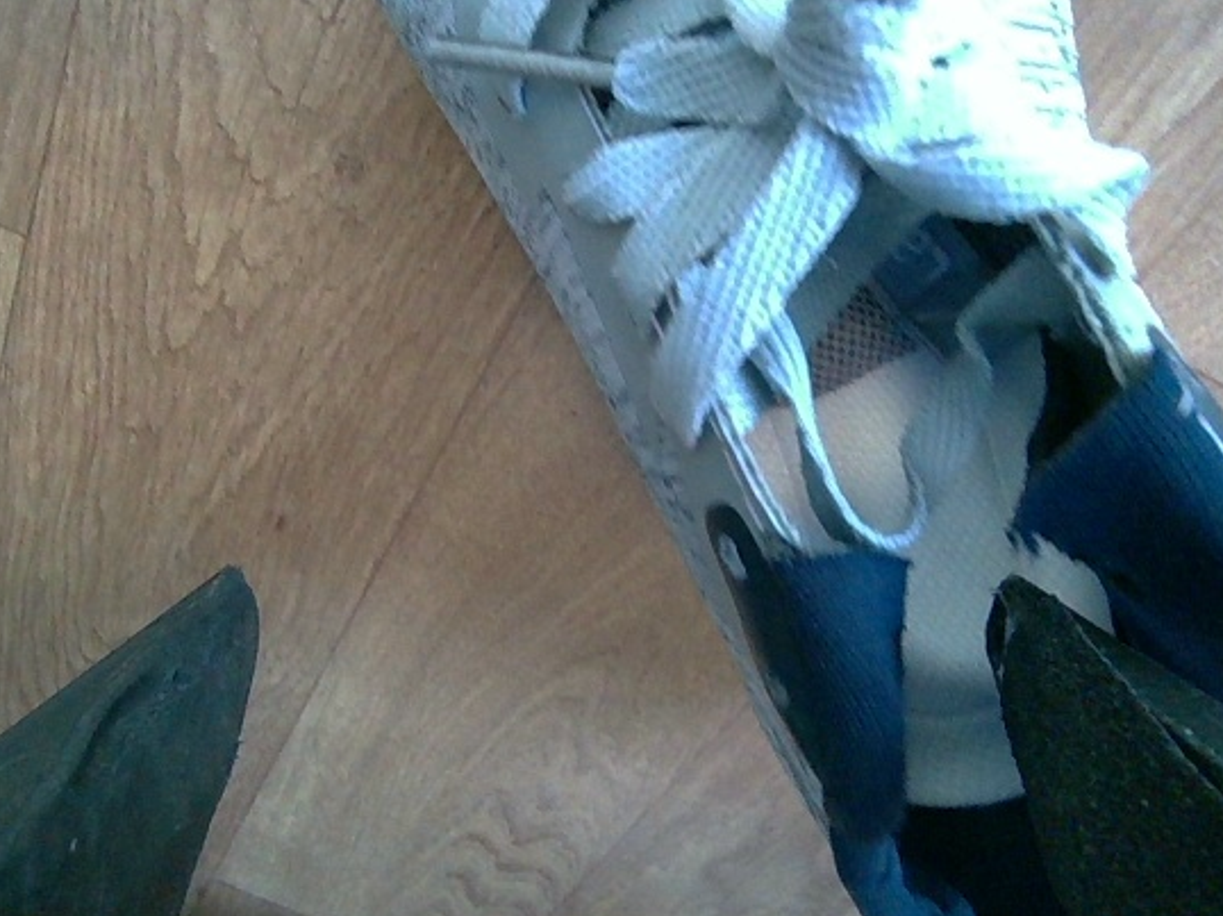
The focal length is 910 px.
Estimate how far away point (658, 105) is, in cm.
8.7
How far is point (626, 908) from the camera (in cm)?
30.3
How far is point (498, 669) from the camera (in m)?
0.255
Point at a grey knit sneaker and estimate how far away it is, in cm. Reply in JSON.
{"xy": [760, 96], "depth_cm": 8.3}
